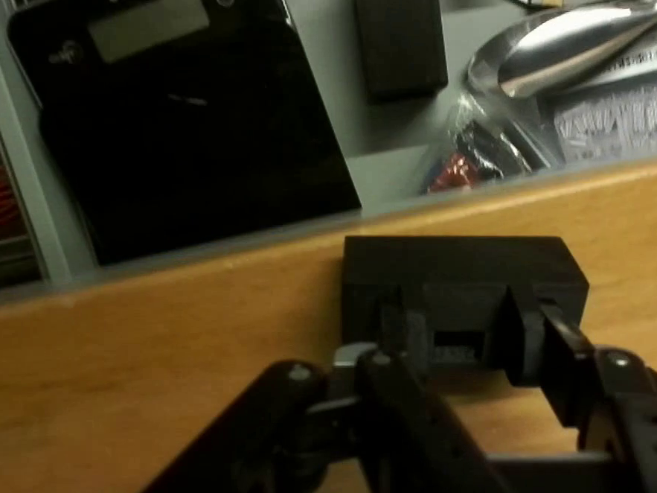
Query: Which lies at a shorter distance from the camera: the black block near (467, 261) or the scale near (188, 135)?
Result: The black block.
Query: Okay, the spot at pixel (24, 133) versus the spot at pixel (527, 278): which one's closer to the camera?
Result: The spot at pixel (527, 278) is in front.
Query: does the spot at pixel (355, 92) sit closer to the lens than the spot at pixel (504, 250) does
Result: No
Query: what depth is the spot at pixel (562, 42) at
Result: I'd estimate 285 millimeters.
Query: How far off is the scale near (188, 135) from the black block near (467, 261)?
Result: roughly 197 millimeters
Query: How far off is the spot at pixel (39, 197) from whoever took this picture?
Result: I'd estimate 311 millimeters.
